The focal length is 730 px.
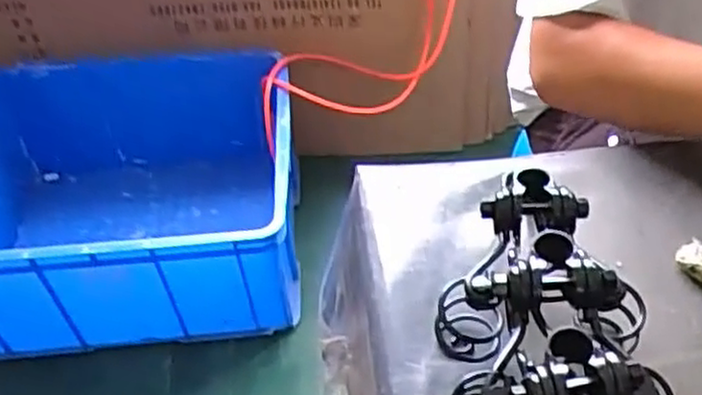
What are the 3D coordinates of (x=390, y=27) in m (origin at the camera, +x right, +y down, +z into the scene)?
(0.080, -0.336, 1.450)

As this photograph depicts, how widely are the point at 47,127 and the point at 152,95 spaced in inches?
8.98

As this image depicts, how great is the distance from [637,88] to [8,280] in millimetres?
1026

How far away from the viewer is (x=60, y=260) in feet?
3.879

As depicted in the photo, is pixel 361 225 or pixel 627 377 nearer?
pixel 627 377

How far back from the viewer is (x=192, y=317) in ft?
4.396

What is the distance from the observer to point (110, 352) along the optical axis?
1.350 metres

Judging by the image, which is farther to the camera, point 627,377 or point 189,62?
point 189,62

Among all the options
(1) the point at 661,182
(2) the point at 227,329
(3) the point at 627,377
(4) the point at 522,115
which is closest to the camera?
(3) the point at 627,377

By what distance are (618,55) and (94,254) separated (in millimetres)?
864

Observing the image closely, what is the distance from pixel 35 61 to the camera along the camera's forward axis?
147.6 cm

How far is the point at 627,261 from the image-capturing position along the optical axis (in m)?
0.527

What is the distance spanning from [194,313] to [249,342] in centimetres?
14.8

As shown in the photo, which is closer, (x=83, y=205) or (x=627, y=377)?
(x=627, y=377)

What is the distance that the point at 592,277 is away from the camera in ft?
1.383

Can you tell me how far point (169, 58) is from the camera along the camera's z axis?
1.528 meters

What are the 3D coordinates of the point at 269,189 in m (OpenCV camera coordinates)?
(-0.177, -0.018, 1.632)

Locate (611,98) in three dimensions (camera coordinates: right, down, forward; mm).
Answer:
(222, -85, 607)

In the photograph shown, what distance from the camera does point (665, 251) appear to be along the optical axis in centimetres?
52.7

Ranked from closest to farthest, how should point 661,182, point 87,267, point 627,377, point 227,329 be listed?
point 627,377 < point 661,182 < point 87,267 < point 227,329

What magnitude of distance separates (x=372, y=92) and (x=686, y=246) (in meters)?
1.078

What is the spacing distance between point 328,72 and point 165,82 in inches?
13.46

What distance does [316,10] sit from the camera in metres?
1.463
